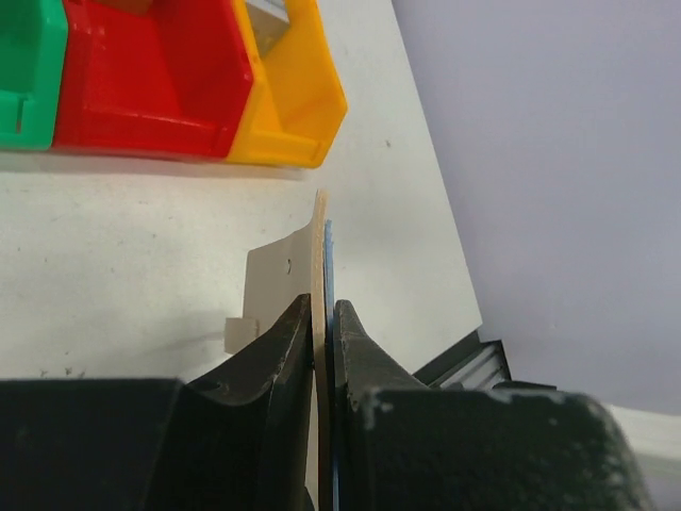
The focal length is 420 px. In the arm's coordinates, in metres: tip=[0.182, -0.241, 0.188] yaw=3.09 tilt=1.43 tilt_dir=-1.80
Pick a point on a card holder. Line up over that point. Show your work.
Card holder: pixel (319, 250)
Spot straight below the gripper: (104, 366)
Offset right in the picture ≈ -0.024 m (as if seen from straight overhead; perspective puts the point's pixel right of the landing spot)
Offset up in the picture ≈ 0.008 m
Picture right, in the arm's axes = (cos(yaw), sin(yaw)) = (cos(3.09), sin(3.09)) = (-0.999, 0.052)
Picture up, in the arm's axes = (-sin(yaw), cos(yaw)) = (-0.052, -0.999)
Move = offset right · picture right + offset up · picture up = -0.024 · (-0.999, 0.052) + 0.008 · (-0.052, -0.999) = (0.024, -0.009) m
Target = tip + move = (0.182, -0.241) + (0.024, -0.009) = (0.206, -0.250) m
Distance to move = √(0.024² + (-0.009)²) = 0.026 m
Already lined up (within 0.02 m)? 0.026 ≥ 0.02, so no
